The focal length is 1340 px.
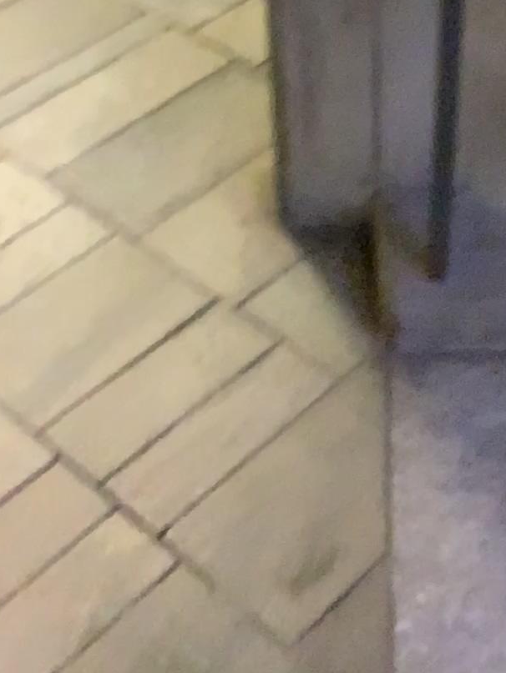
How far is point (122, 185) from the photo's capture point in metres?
1.99

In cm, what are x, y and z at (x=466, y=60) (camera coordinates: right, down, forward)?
(27, -35, 166)

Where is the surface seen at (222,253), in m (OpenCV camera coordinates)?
(-0.04, -0.11, 1.88)

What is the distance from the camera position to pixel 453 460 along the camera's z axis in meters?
1.62

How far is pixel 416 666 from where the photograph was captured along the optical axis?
1.44 metres

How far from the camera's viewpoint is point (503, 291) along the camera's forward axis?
5.62ft

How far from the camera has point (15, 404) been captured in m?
1.72

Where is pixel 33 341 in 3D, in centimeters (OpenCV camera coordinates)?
(-28, 0, 179)

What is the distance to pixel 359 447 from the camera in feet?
5.39

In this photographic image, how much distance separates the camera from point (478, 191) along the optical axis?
1.81 metres

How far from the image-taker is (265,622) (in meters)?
1.49

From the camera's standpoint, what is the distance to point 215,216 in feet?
6.33
